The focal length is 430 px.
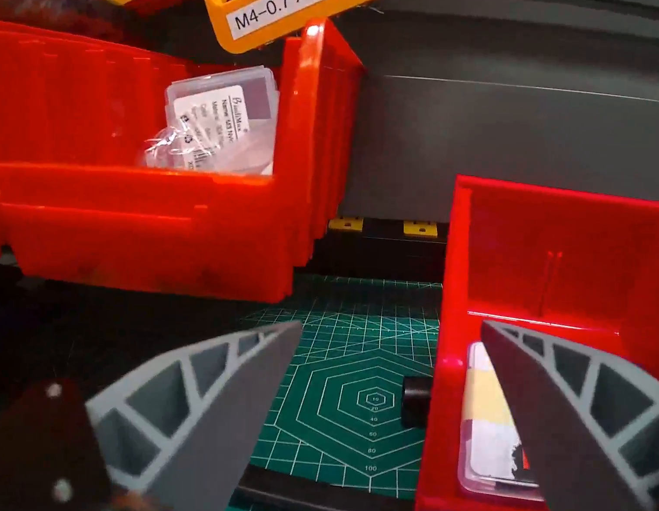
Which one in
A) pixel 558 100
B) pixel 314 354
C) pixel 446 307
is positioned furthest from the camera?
pixel 314 354

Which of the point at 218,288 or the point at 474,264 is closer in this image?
the point at 218,288

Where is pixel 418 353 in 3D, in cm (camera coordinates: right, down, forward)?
(5.2, 5.9, 25.0)

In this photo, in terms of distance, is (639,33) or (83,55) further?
(639,33)

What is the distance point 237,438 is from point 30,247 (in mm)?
76

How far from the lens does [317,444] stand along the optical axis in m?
0.179

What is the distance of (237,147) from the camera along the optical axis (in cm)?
17.2

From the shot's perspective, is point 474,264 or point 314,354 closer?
point 474,264

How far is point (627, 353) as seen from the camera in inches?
7.17

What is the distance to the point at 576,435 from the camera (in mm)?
68

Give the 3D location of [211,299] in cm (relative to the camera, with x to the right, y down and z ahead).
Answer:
(-8.4, 3.2, 31.3)

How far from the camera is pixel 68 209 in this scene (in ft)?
0.326

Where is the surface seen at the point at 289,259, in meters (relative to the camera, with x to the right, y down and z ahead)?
(-0.011, 0.001, 0.113)

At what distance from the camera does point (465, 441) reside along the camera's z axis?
0.469ft

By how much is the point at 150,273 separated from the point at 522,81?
0.240 metres

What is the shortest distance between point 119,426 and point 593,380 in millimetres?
86

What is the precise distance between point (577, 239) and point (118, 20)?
9.15 inches

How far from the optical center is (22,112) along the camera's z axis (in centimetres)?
12.2

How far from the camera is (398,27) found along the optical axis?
0.793ft

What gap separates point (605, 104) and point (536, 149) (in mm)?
47

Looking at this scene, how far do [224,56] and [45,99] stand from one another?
14.2cm

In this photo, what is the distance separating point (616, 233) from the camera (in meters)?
0.174

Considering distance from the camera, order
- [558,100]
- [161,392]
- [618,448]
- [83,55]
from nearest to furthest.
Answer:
[618,448], [161,392], [83,55], [558,100]
